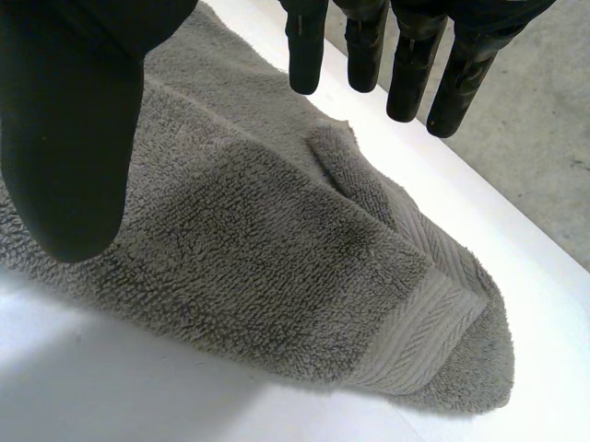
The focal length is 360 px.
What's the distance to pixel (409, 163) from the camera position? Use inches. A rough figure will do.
Approximately 19 in.
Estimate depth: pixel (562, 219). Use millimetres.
That's 584 mm.
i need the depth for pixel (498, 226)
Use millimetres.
Looks like 507 mm.
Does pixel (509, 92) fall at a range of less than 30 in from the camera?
yes
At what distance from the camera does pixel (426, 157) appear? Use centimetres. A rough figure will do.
I'd estimate 54 cm.
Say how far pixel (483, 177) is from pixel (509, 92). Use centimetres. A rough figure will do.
Looks like 14 cm.
